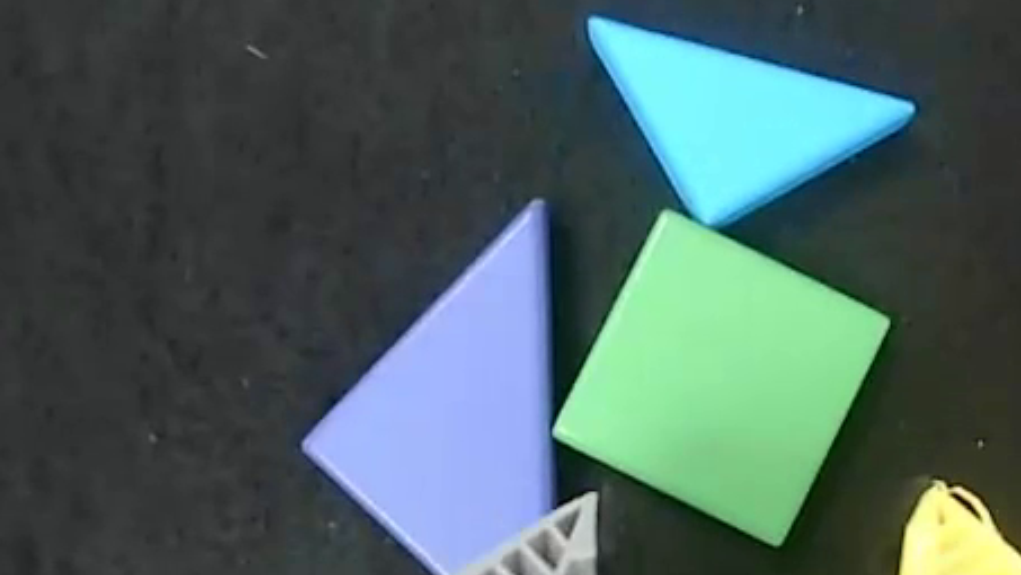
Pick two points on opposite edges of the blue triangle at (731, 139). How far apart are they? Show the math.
True size ≈ 2.3 cm
Edges: (708, 225), (753, 60)
Size in pixels = √((753 - 708)² + (225 - 60)²) = 171 px
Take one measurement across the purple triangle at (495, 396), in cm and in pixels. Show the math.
True size ≈ 2.5 cm
Edges: (417, 321), (554, 453)
Size in pixels = √((554 - 417)² + (453 - 321)²) = 190 px
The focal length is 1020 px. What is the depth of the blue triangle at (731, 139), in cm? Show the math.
Depth = focal length × true size / size in pixels = 1020 × 2.3 / 171 = 13.7 cm
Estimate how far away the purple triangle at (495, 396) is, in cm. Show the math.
Depth = focal length × true size / size in pixels = 1020 × 2.5 / 190 = 13.4 cm
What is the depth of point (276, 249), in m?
0.149
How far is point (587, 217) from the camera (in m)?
0.148
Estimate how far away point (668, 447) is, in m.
0.136
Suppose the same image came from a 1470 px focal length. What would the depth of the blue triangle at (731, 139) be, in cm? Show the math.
Depth = focal length × true size / size in pixels = 1470 × 2.3 / 171 = 19.8 cm
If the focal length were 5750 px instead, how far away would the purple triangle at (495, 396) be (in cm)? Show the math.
Depth = focal length × true size / size in pixels = 5750 × 2.5 / 190 = 75.7 cm
